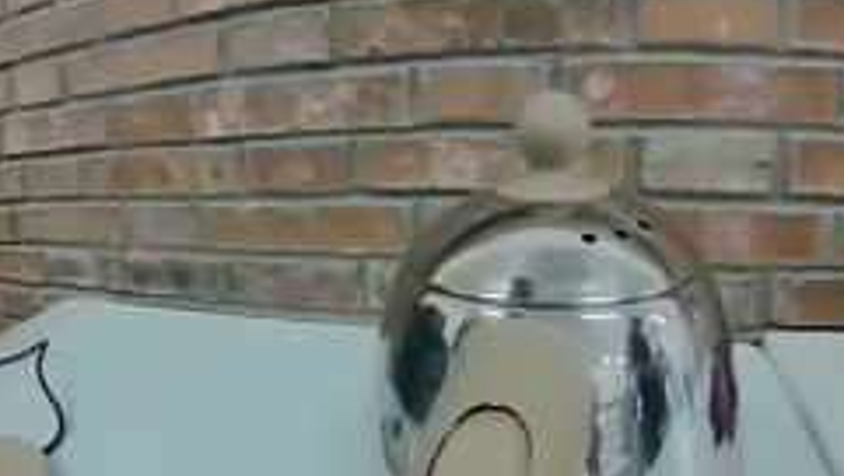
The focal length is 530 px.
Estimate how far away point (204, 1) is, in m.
0.456
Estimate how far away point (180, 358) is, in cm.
45.4
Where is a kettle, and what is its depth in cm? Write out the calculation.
Pixel: (555, 246)
Opposite edges: (396, 275), (723, 314)
Apparent span = √((723 - 396)² + (314 - 275)²) = 329 px
Actual span ≈ 9.8 cm
Distance = focal length × actual span / apparent span = 530 × 9.8 / 329 = 15.8 cm
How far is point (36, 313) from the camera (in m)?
0.633
